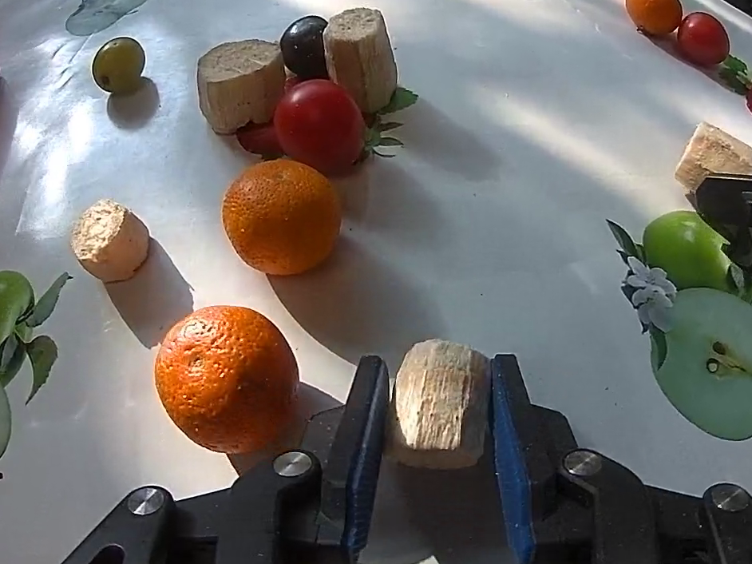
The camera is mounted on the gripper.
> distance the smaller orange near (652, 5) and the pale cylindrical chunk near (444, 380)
The smaller orange near (652, 5) and the pale cylindrical chunk near (444, 380) are 25.2 centimeters apart.
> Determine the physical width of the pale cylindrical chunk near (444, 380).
For the pale cylindrical chunk near (444, 380), the width is 2.2 centimeters.
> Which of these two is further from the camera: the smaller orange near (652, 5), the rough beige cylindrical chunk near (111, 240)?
Between the smaller orange near (652, 5) and the rough beige cylindrical chunk near (111, 240), the more distant from the lens is the smaller orange.
